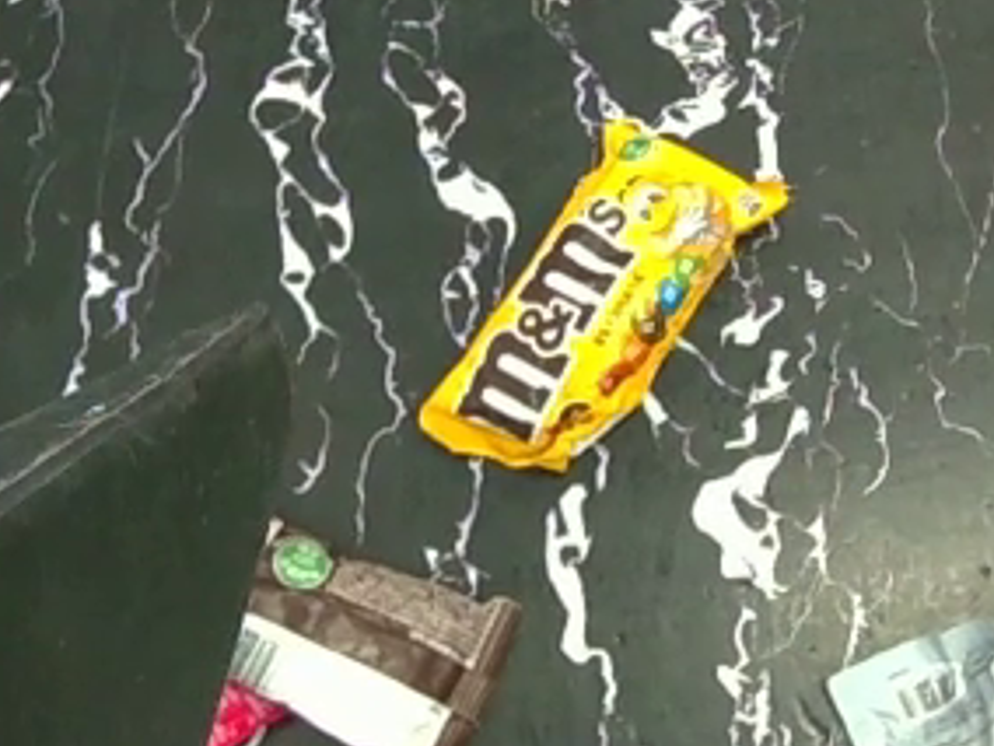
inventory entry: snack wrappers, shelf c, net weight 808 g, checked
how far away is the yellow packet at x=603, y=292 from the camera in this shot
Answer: 420 mm
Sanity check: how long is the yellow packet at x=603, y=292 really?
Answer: 115 mm
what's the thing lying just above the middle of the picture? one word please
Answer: candy
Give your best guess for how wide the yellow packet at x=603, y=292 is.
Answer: 52 mm
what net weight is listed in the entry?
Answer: the listed net weight is 808 g.
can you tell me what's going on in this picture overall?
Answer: a yellow m&m's packet is lying on a dark surface with white marble-like veins. below it there's a brown wrapper with a white panel and a bit of red, and a pale bluish packet pokes in at the bottom right. a dark gripper finger comes in from the left.
